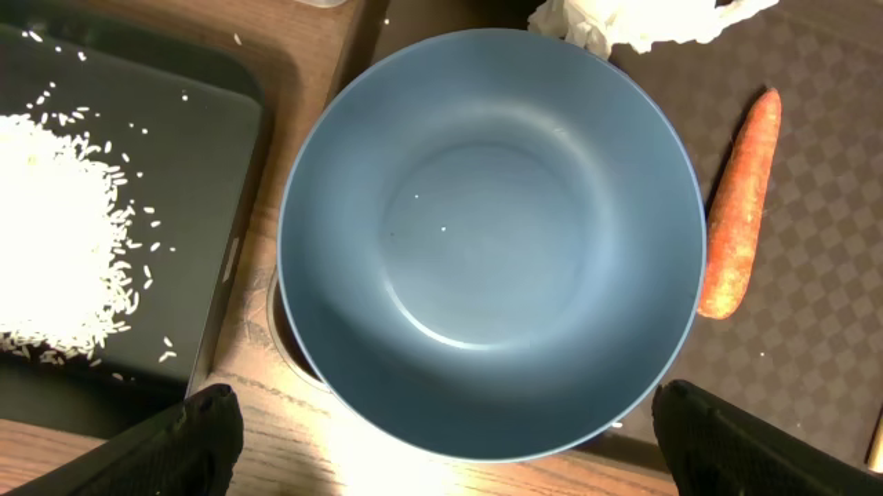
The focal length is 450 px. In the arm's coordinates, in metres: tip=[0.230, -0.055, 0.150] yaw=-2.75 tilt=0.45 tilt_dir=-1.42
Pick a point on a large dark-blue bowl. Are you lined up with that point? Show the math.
Large dark-blue bowl: pixel (491, 222)
Spot straight below the gripper: (410, 302)
Offset right in the picture ≈ 0.045 m
Offset up in the picture ≈ 0.045 m
Picture right, in the arm's axes = (cos(yaw), sin(yaw)) = (cos(-2.75), sin(-2.75)) = (-0.924, -0.382)
Picture up, in the arm's axes = (-sin(yaw), cos(yaw)) = (0.382, -0.924)
Move = offset right × picture right + offset up × picture up = 0.045 × (-0.924, -0.382) + 0.045 × (0.382, -0.924) = (-0.024, -0.059) m
Goal = tip + move = (0.230, -0.055) + (-0.024, -0.059) = (0.206, -0.114) m
Distance to move = √((-0.024)² + (-0.059)²) = 0.064 m
Lined up (within 0.02 m)? 0.064 ≥ 0.02, so no
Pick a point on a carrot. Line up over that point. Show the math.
Carrot: pixel (737, 208)
Spot straight below the gripper: (410, 302)
Offset right in the picture ≈ 0.177 m
Offset up in the picture ≈ 0.054 m
Picture right, in the arm's axes = (cos(yaw), sin(yaw)) = (cos(-2.75), sin(-2.75)) = (-0.924, -0.382)
Picture up, in the arm's axes = (-sin(yaw), cos(yaw)) = (0.382, -0.924)
Move = offset right × picture right + offset up × picture up = 0.177 × (-0.924, -0.382) + 0.054 × (0.382, -0.924) = (-0.143, -0.118) m
Goal = tip + move = (0.230, -0.055) + (-0.143, -0.118) = (0.087, -0.173) m
Distance to move = √((-0.143)² + (-0.118)²) = 0.185 m
Lined up already (within 0.02 m)? 0.185 ≥ 0.02, so no
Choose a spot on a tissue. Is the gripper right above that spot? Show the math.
Tissue: pixel (596, 22)
Spot straight below the gripper: (410, 302)
Offset right in the picture ≈ 0.095 m
Offset up in the picture ≈ 0.150 m
Picture right, in the arm's axes = (cos(yaw), sin(yaw)) = (cos(-2.75), sin(-2.75)) = (-0.924, -0.382)
Picture up, in the arm's axes = (-sin(yaw), cos(yaw)) = (0.382, -0.924)
Move = offset right × picture right + offset up × picture up = 0.095 × (-0.924, -0.382) + 0.150 × (0.382, -0.924) = (-0.030, -0.175) m
Goal = tip + move = (0.230, -0.055) + (-0.030, -0.175) = (0.200, -0.230) m
Distance to move = √((-0.030)² + (-0.175)²) = 0.178 m
Lined up (within 0.02 m)? 0.178 ≥ 0.02, so no
